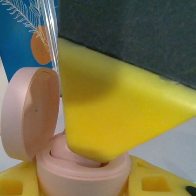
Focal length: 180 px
Checking the surface at [10, 104] against the surface at [47, 3], the one with less depth is the surface at [10, 104].
The depth of the pink charging case seen at [81, 191] is 0.060 metres.
Of the surface at [172, 130] and the surface at [13, 186], the one farther from the camera is the surface at [172, 130].
The surface at [144, 120] appears at a camera distance of 0.043 metres.
